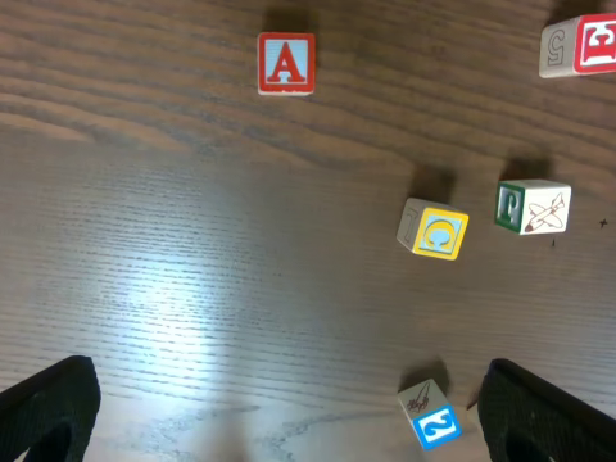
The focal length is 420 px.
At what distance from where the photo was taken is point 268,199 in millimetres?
268

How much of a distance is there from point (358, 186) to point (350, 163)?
0.053ft

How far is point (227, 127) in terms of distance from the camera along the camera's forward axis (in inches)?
9.96

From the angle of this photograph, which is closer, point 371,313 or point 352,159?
point 352,159

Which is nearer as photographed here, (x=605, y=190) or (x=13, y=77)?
(x=13, y=77)

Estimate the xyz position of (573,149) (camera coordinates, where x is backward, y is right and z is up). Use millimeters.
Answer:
(-288, 178, 55)

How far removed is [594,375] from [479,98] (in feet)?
0.801

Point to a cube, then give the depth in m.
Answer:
(286, 66), 0.219 m

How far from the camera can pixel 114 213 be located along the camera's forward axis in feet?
0.843

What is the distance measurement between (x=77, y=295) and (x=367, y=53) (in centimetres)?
24.1

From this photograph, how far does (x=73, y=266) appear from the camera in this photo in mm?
262

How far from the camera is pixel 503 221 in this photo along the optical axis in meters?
0.281

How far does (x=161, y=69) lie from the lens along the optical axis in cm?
23.9

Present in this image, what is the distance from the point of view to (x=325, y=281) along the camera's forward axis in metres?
0.289

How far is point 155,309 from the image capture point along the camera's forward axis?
10.91 inches

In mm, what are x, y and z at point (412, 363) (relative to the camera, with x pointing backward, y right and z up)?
(-316, 78, -100)

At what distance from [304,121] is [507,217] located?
14.6 centimetres
